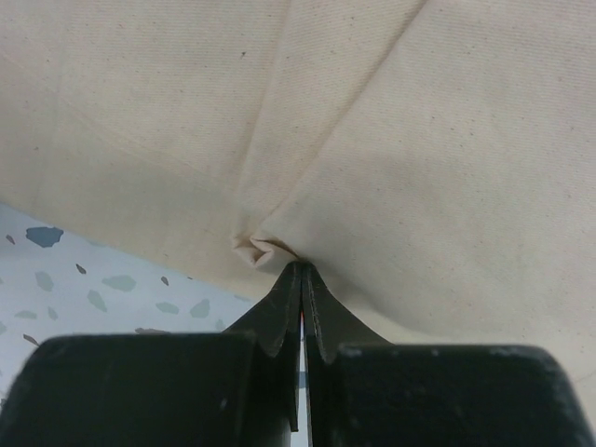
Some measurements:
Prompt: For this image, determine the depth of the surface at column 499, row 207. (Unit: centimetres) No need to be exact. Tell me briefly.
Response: Estimated at 13 centimeters.

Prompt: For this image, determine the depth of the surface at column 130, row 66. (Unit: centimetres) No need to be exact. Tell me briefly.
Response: Estimated at 12 centimeters.

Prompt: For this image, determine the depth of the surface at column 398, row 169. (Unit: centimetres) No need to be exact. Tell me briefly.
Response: Estimated at 12 centimeters.

